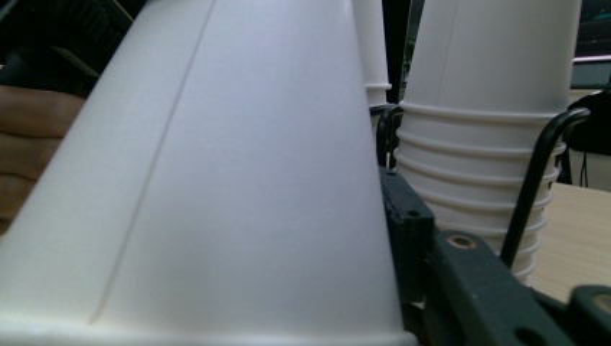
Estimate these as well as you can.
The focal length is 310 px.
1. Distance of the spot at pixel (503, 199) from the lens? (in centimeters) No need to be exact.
15
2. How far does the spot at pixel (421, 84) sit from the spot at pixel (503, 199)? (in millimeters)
72
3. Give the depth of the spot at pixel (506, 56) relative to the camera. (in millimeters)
141
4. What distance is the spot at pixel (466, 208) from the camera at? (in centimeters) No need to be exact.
16
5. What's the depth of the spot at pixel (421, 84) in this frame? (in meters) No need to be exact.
0.17
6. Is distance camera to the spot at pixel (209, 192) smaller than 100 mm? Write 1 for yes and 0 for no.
1
